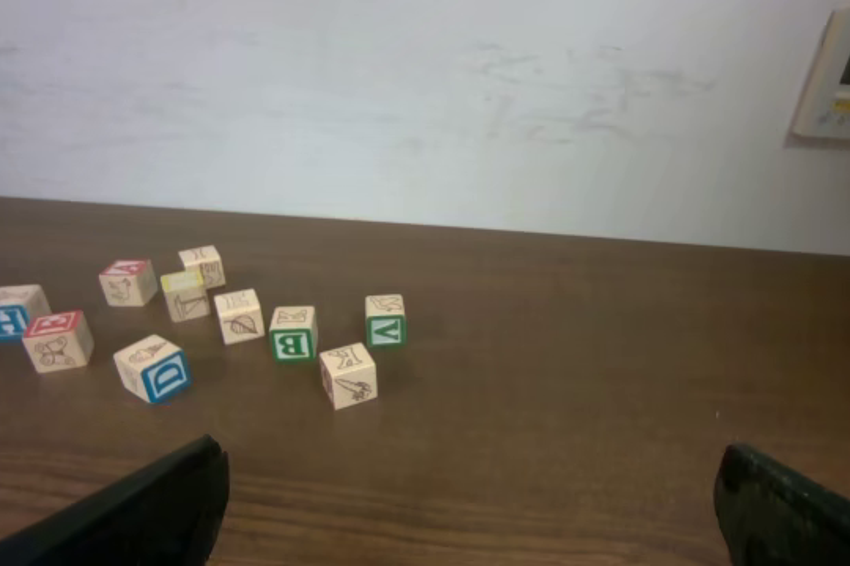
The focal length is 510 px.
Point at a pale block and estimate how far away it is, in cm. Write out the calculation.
Position in the image: (345, 362)
Edge pixels: (343, 348), (356, 403)
Size in the image = sqrt((356 - 343)**2 + (403 - 348)**2) = 57 px
True size ~ 3.9 cm
Distance = focal length * true size / size in the image = 510 * 3.9 / 57 = 34.9 cm
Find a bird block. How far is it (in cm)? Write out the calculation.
Position in the image: (153, 368)
Edge pixels: (123, 384), (185, 353)
Size in the image = sqrt((185 - 123)**2 + (384 - 353)**2) = 69 px
True size ~ 4.4 cm
Distance = focal length * true size / size in the image = 510 * 4.4 / 69 = 32.5 cm
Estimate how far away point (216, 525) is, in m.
0.092
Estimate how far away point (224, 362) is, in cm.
38.2
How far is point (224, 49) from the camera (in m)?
0.539
